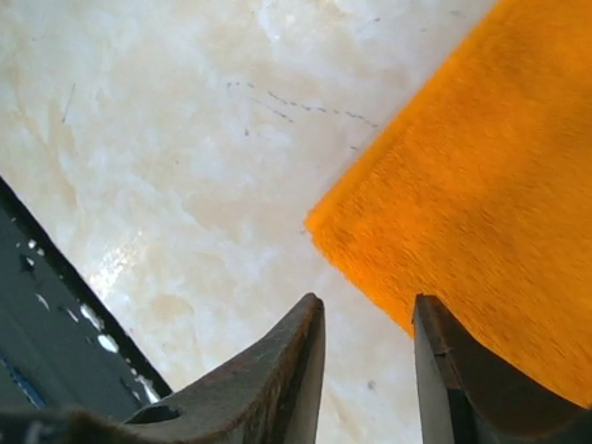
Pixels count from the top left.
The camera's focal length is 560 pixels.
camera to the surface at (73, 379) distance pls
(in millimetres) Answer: 307 mm
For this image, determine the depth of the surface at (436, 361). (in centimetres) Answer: 9.8 cm
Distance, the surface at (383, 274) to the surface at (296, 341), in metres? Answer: 0.118 m
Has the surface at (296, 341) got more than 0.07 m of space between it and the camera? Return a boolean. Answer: True
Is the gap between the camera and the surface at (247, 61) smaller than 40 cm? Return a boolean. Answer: True
